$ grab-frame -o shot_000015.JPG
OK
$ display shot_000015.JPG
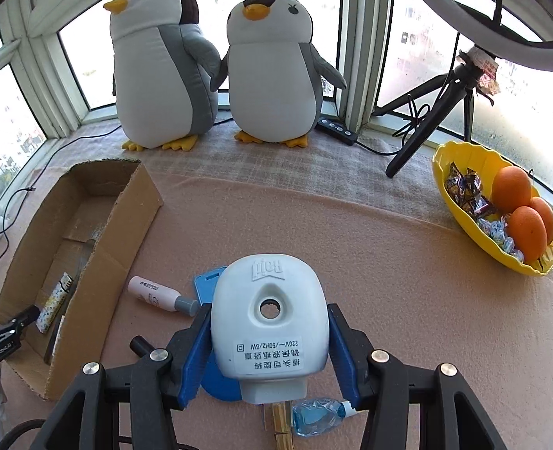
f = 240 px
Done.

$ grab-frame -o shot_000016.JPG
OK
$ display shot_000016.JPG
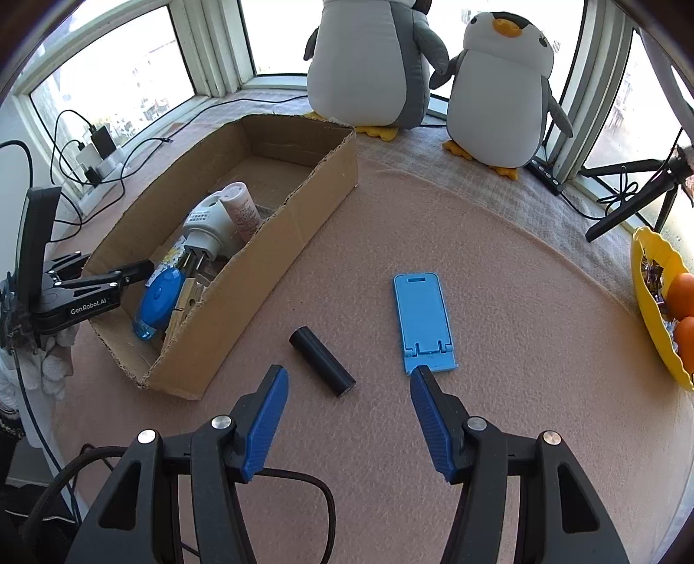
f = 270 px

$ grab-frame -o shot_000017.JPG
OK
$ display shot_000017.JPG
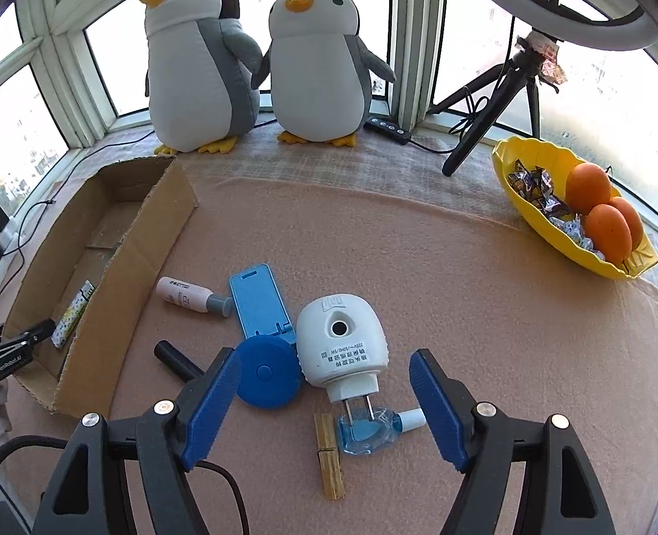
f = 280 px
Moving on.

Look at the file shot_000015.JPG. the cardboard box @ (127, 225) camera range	21 cm
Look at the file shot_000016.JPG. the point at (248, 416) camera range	8 cm
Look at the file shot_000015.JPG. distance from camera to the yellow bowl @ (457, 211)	21 cm
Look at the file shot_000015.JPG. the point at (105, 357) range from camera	17 cm
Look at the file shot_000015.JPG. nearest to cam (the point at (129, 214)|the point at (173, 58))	The point at (129, 214)
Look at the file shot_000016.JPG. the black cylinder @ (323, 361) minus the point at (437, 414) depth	9 cm
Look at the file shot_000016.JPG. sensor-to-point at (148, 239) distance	22 cm
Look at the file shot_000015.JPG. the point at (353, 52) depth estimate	26 cm
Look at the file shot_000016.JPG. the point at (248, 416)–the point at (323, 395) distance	10 cm
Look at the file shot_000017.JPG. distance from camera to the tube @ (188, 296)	20 cm
